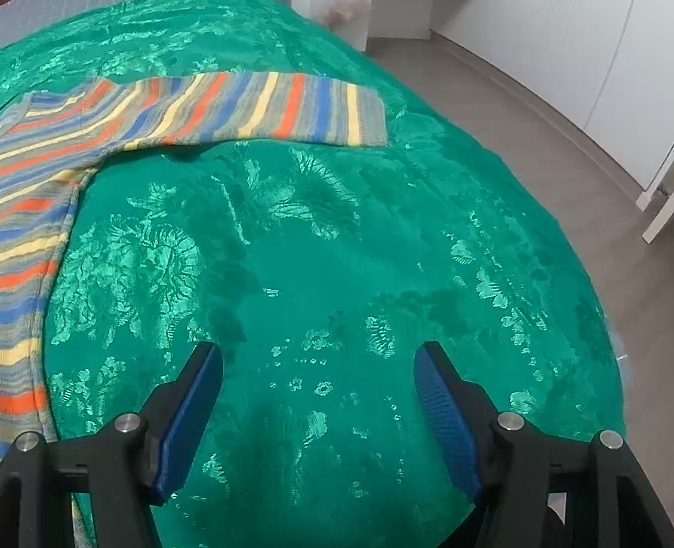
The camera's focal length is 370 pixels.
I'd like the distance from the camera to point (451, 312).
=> Point (451, 312) sits 17.4 centimetres from the camera.
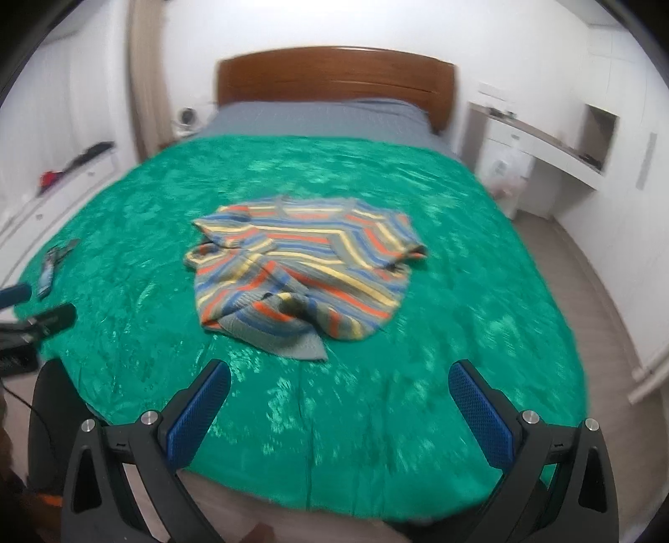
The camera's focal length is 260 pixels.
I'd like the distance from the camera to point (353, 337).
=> Point (353, 337) sits 29.2 centimetres from the camera.
